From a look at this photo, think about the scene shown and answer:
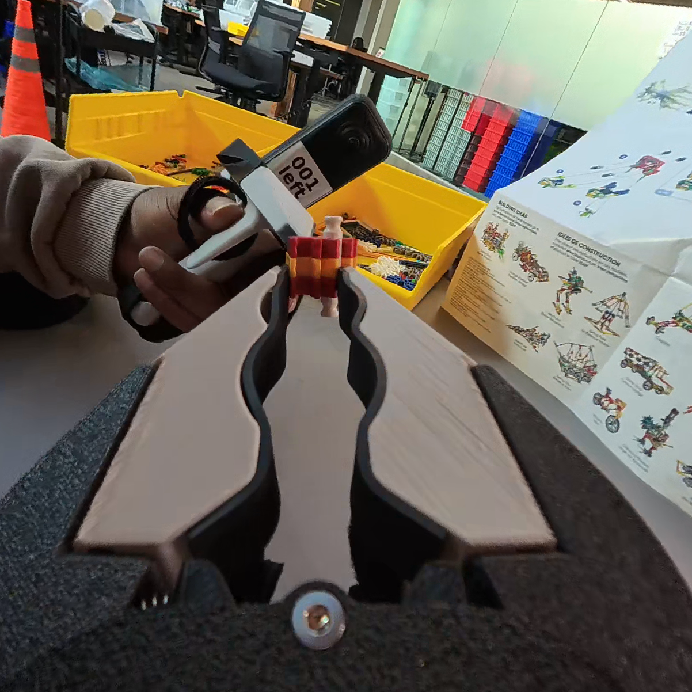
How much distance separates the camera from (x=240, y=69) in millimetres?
3604

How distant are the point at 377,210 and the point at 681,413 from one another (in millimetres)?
468

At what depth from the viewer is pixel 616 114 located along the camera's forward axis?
0.509 metres

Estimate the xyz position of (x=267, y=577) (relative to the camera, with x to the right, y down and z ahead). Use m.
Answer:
(-0.040, 0.112, 0.230)

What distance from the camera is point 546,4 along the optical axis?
4162mm

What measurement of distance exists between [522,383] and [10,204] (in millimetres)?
452

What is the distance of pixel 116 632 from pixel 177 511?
0.059ft

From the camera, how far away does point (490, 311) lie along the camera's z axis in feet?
1.678

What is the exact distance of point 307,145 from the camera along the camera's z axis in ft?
0.971

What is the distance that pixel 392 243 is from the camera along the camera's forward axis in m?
0.689

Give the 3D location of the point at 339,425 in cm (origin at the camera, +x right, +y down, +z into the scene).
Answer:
(-0.6, 5.5, 33.8)

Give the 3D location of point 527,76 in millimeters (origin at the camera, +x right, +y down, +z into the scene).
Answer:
(1684, -2556, 4360)

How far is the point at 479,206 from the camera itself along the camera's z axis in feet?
2.126

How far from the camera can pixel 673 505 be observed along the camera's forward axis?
38.6 centimetres

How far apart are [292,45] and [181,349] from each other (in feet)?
13.034

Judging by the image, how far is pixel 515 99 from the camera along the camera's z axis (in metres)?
4.482
